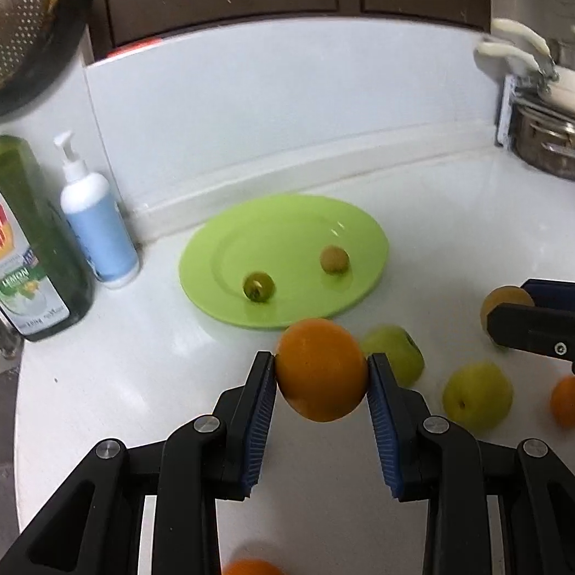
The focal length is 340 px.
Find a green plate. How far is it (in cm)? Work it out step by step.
Location: (285, 232)
Opposite edges: (181, 286), (385, 235)
Apparent size = √((385 - 181)² + (286 - 235)²) = 210 px
Actual size ≈ 22.1 cm
Depth = focal length · actual size / apparent size = 340 · 22.1 / 210 = 35.8 cm
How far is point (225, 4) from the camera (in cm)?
33.7
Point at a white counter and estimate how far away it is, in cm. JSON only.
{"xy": [462, 244], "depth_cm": 37.3}
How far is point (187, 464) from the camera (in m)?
0.06
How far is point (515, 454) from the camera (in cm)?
6.6
